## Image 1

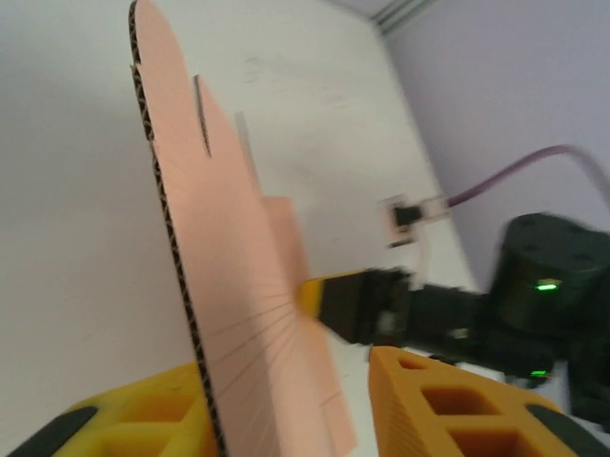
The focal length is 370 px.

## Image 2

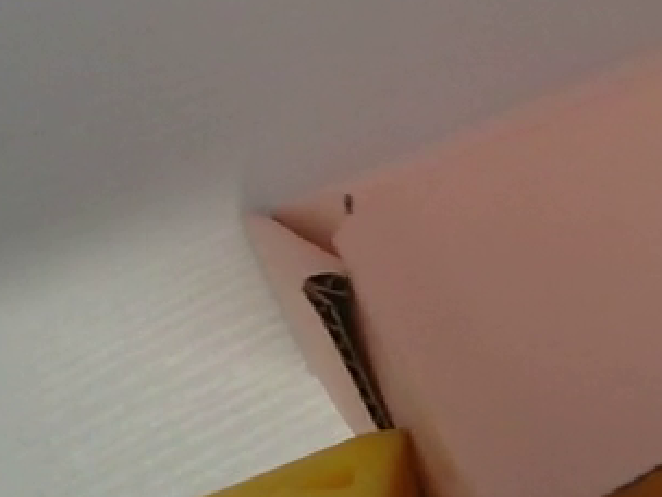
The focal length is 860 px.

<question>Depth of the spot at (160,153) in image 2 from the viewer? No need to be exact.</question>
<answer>approx. 0.18 m</answer>
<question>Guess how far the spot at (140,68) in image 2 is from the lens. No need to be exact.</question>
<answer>approx. 0.18 m</answer>
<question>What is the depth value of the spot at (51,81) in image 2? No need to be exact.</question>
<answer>approx. 0.18 m</answer>
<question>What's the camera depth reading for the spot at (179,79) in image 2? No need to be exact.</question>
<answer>approx. 0.18 m</answer>
